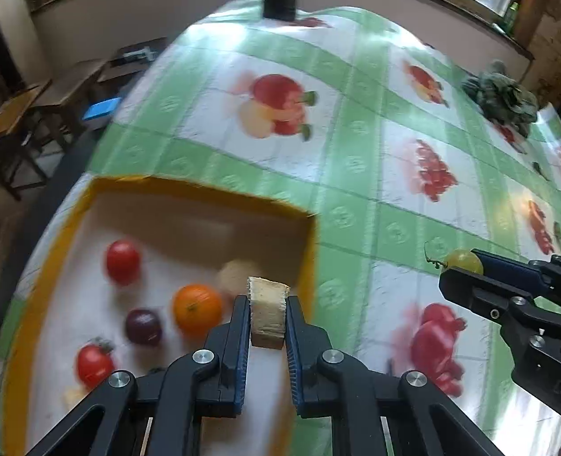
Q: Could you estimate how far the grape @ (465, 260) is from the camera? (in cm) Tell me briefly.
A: The grape @ (465, 260) appears at a camera distance of 12.7 centimetres.
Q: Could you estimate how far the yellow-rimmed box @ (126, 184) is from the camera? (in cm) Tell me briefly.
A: The yellow-rimmed box @ (126, 184) appears at a camera distance of 18.9 centimetres.
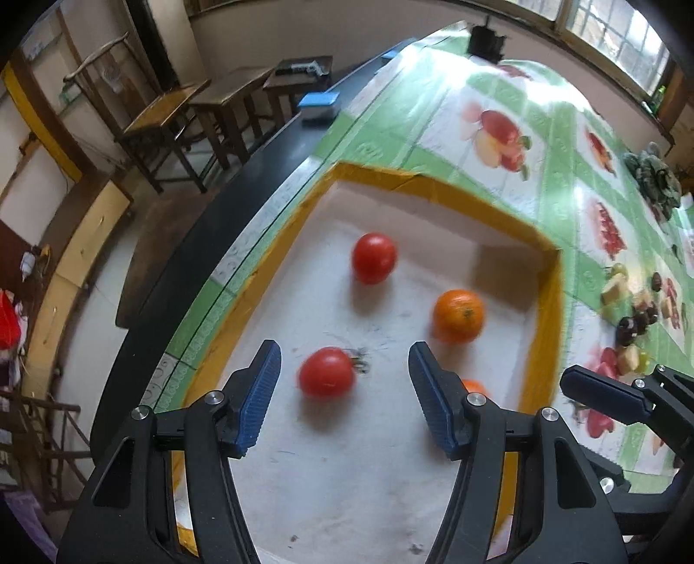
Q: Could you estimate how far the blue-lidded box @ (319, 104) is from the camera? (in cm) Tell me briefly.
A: The blue-lidded box @ (319, 104) appears at a camera distance of 24.2 centimetres.
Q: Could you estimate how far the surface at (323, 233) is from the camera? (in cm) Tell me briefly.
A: The surface at (323, 233) appears at a camera distance of 19.7 centimetres.
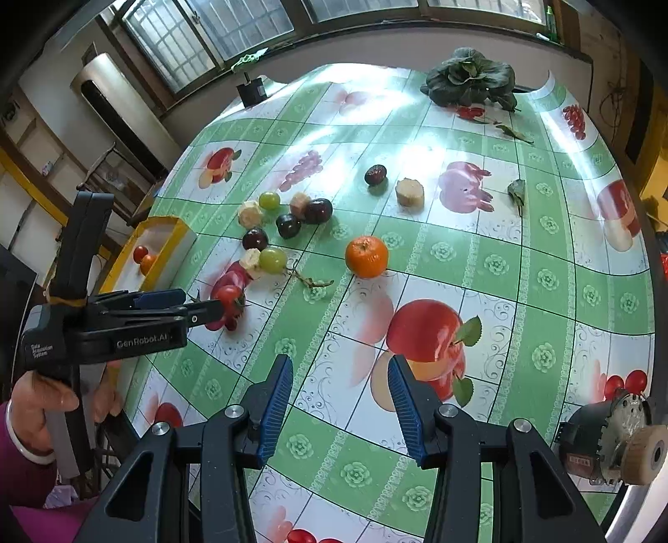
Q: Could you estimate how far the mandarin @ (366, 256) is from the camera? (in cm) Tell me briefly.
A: The mandarin @ (366, 256) appears at a camera distance of 20.0 centimetres.
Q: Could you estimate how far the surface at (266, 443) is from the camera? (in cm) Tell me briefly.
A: The surface at (266, 443) appears at a camera distance of 7.0 centimetres.
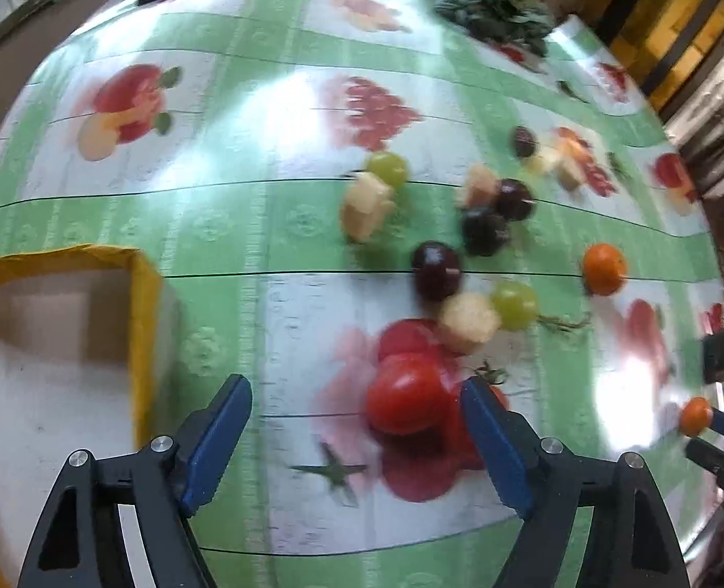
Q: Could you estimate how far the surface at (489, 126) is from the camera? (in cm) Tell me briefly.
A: The surface at (489, 126) appears at a camera distance of 22.1 centimetres.
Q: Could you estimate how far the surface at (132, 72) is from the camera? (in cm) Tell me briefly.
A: The surface at (132, 72) appears at a camera distance of 15.6 centimetres.
